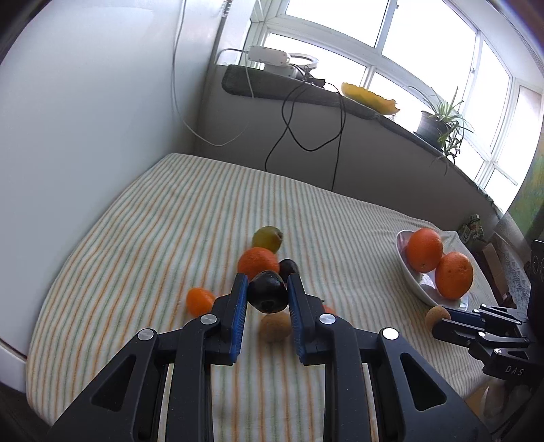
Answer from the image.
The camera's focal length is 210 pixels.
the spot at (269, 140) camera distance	21 inches
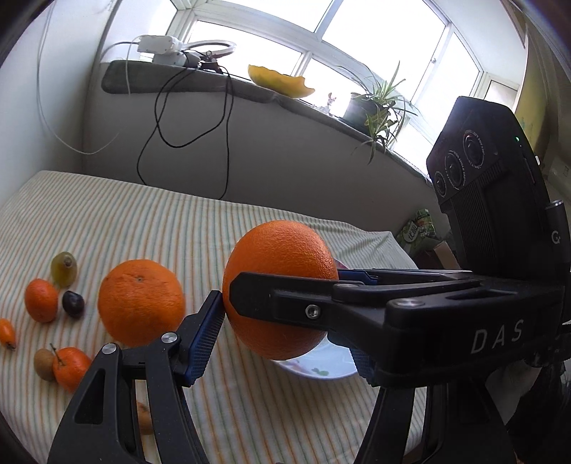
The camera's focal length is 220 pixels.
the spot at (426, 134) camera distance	55 inches
